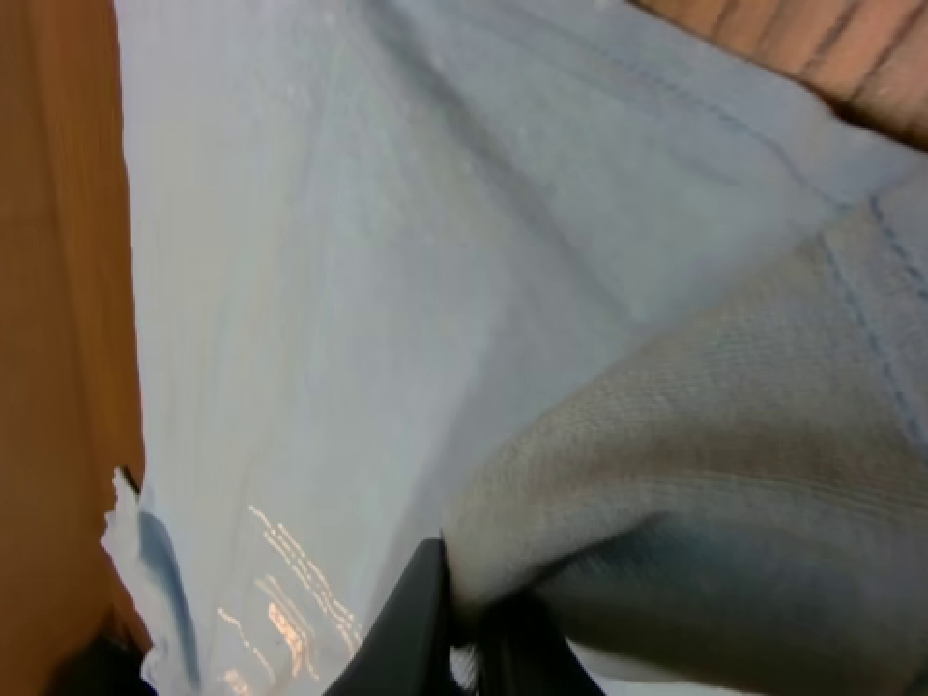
Give the up/down error between the gripper's forward axis and the grey garment located at (824, 393), measured in the wrist camera view.
A: 2.2 cm down B: 2.2 cm up
B
The grey garment located at (824, 393), relative to the gripper: left side or right side?
A: right B: left
A
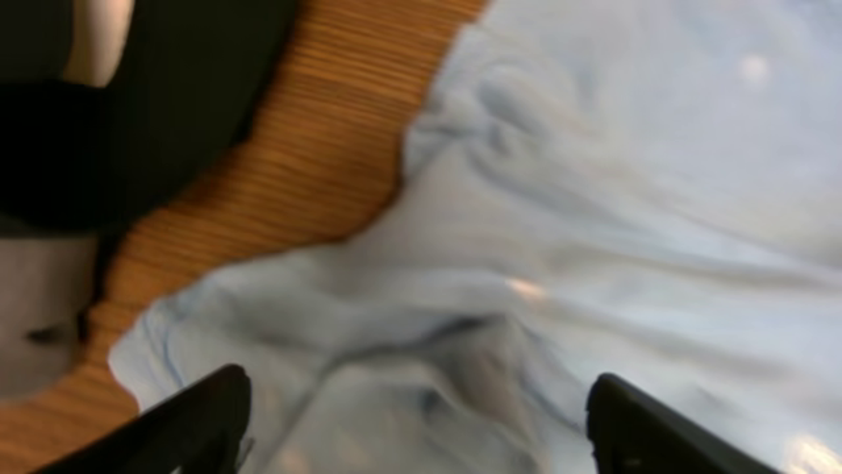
Give the up/down error between the gripper's forward axis and the grey garment located at (45, 263), measured in the wrist camera view. Give it in centimetres.
0.2 cm up.
The grey garment located at (45, 263), relative to the gripper: left side or right side?
A: right B: left
B
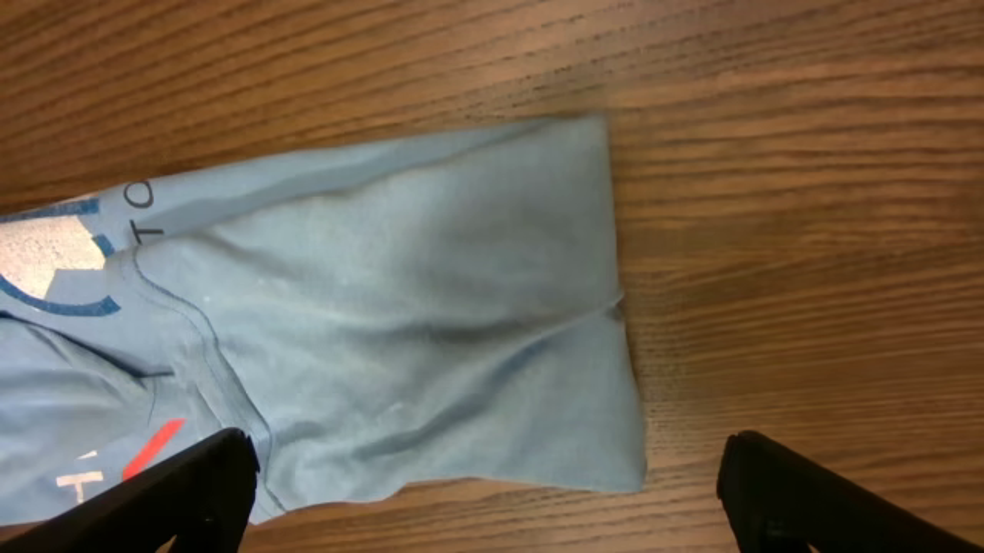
The grey garment located at (380, 321), relative to the gripper: left side or right side?
A: right B: left
B
